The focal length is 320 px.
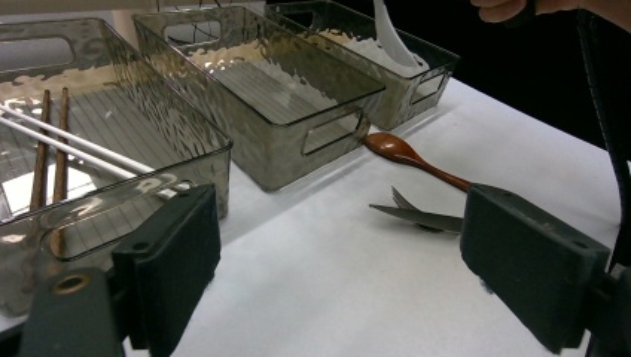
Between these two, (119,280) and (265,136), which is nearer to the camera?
(119,280)

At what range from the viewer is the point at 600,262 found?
0.06m

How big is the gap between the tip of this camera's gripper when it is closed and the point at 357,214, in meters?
0.19

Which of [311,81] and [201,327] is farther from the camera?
[311,81]

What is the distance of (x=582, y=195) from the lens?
1.301 ft

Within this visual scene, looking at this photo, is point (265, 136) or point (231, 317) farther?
point (265, 136)

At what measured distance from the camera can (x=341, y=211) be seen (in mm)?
301

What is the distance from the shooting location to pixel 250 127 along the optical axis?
10.69 inches

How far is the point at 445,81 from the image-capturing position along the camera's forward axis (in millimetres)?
463

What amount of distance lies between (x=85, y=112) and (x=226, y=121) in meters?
0.17

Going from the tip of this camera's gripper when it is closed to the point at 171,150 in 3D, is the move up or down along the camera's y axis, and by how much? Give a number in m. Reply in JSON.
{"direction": "up", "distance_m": 0.035}

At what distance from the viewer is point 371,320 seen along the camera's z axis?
230 mm

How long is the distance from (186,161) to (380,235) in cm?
17.4

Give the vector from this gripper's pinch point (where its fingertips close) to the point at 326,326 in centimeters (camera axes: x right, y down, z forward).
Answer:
(-0.2, 9.4, 10.7)

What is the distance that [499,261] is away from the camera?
82 mm

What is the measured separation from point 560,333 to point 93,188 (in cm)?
30.9

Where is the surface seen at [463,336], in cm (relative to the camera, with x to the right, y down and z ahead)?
(10.8, 11.5, 23.3)

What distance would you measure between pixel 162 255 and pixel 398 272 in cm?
23.0

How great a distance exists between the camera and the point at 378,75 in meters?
0.39

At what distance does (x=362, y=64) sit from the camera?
0.40 m

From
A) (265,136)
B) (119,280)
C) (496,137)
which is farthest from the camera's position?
(496,137)

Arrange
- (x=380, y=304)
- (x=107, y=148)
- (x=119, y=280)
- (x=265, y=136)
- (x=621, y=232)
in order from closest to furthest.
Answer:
1. (x=119, y=280)
2. (x=380, y=304)
3. (x=265, y=136)
4. (x=107, y=148)
5. (x=621, y=232)

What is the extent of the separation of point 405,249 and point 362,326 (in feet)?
0.28

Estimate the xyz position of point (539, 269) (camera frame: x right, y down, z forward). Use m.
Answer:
(0.049, 0.020, 0.071)

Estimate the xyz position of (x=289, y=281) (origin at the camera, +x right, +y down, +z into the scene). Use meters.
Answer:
(-0.019, 0.077, 0.240)

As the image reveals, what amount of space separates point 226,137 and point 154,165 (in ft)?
0.36

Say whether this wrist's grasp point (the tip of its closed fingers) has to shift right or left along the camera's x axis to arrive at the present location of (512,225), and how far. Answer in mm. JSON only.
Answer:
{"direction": "right", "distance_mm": 38}
